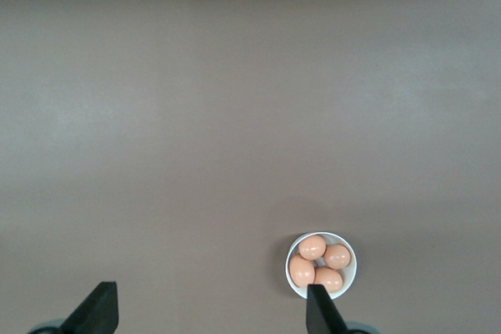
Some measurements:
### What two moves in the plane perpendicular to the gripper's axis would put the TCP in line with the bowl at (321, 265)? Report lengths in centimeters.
Right by 16.0 cm / down by 14.2 cm

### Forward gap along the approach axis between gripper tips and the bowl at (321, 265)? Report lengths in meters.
0.374 m

